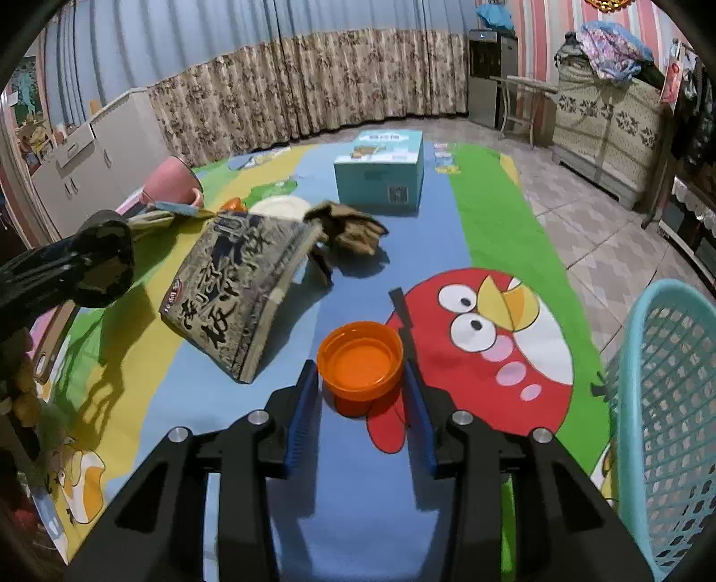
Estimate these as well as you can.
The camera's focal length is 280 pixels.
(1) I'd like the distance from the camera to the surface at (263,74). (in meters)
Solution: Relative to the camera, the surface at (263,74) sits at a depth of 1.52 meters.
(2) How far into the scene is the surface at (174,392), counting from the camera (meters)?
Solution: The surface at (174,392) appears at a camera distance of 0.13 meters.
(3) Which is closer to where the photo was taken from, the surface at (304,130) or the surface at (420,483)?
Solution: In the depth comparison of the surface at (304,130) and the surface at (420,483), the closer one is the surface at (420,483).
